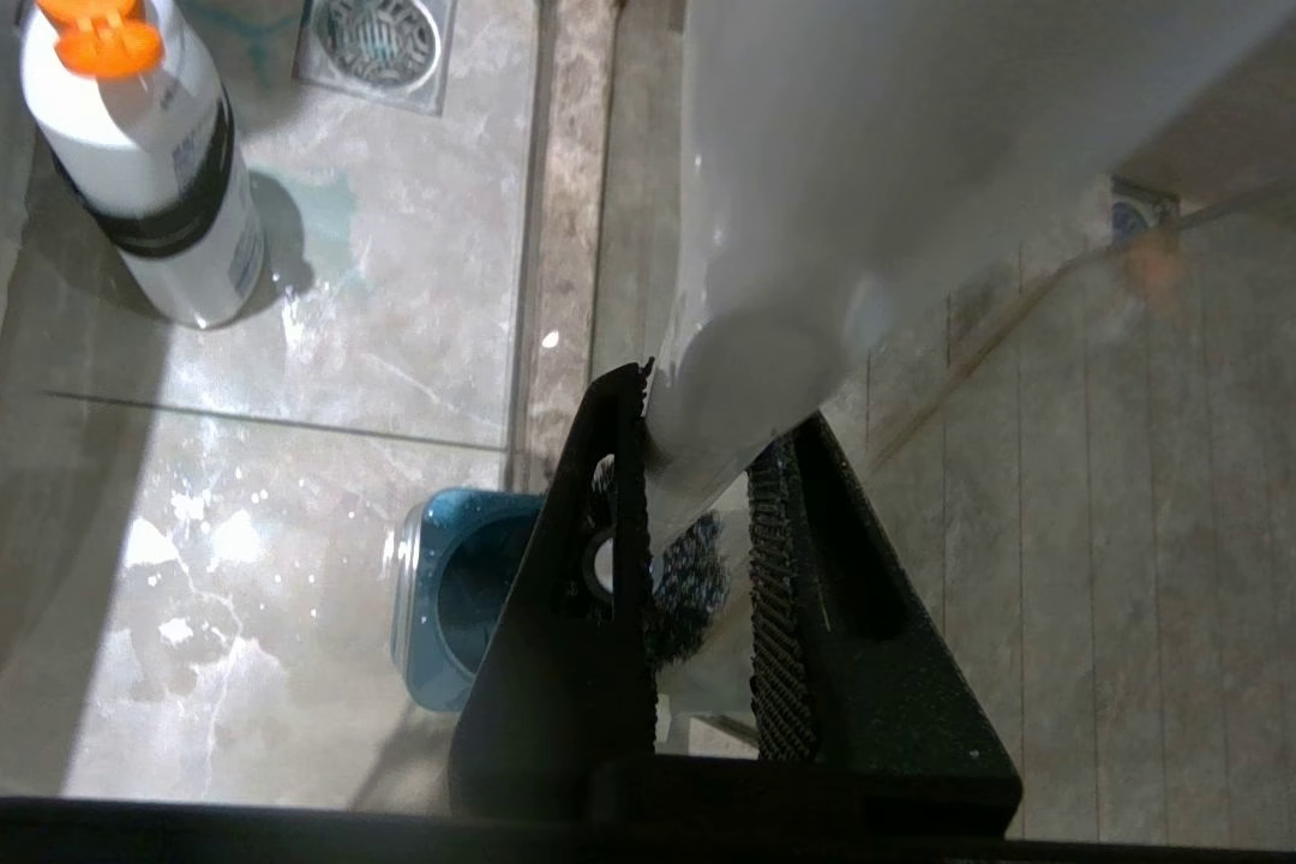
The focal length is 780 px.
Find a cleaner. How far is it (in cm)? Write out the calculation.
Location: (141, 168)
Opposite edges: (73, 191), (231, 110)
Size in pixels = √((231 - 73)² + (191 - 110)²) = 178 px
True size ≈ 7.3 cm
Distance = focal length · true size / size in pixels = 780 · 7.3 / 178 = 32.0 cm
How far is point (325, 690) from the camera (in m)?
0.481
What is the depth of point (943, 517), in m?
0.627
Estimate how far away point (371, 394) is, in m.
0.519
